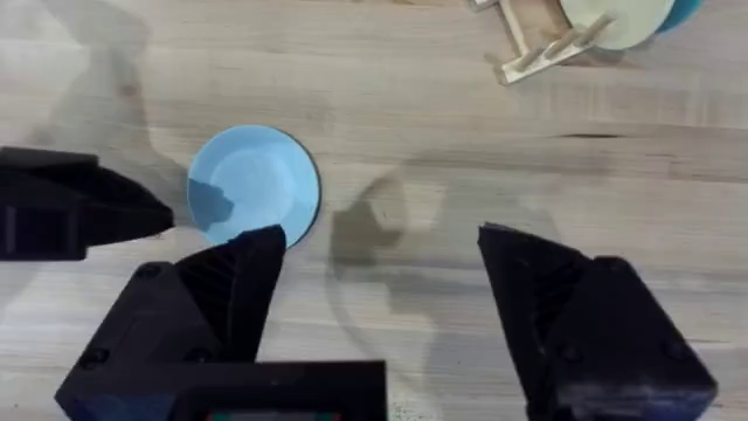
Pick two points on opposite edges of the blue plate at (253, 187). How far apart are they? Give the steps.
Real span ≈ 11.4 cm
Opposite edges: (188, 183), (319, 187)
Span in pixels = √((319 − 188)² + (187 − 183)²) = 131 px
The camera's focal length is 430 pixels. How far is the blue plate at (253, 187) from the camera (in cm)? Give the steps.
Depth = focal length × real span / span in pixels = 430 × 11.4 / 131 = 37.4 cm
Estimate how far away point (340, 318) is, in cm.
38.0
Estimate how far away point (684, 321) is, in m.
0.37
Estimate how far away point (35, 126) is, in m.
0.38
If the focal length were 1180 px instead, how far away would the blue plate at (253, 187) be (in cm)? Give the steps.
Depth = focal length × real span / span in pixels = 1180 × 11.4 / 131 = 102.7 cm
